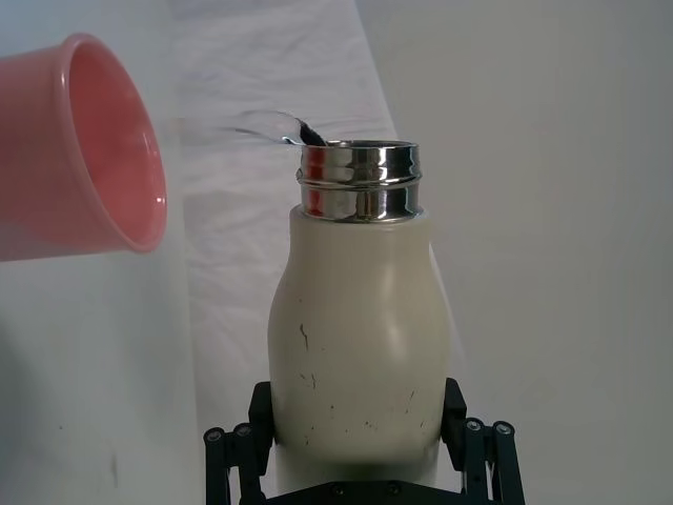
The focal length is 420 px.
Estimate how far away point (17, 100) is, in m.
0.100
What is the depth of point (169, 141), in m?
0.489
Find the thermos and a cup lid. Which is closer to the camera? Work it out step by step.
Thermos: pixel (358, 358), depth ≈ 13.9 cm
Cup lid: pixel (74, 148), depth ≈ 10.1 cm
Comparison: 10.1 < 13.9
Closer to the camera: cup lid
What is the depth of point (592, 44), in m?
0.795
